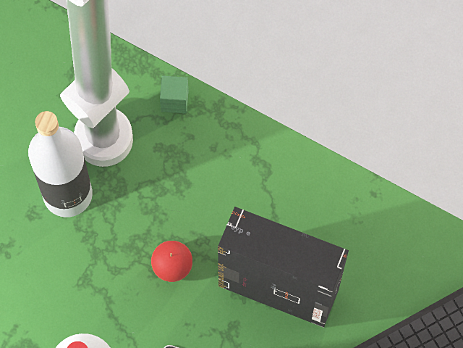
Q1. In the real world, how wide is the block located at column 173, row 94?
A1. roughly 0.04 meters

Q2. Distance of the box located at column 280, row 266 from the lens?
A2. roughly 2.14 meters

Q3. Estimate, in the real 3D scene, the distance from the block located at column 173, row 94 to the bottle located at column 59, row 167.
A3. roughly 0.27 meters

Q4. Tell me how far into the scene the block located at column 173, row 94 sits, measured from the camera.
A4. roughly 2.39 meters

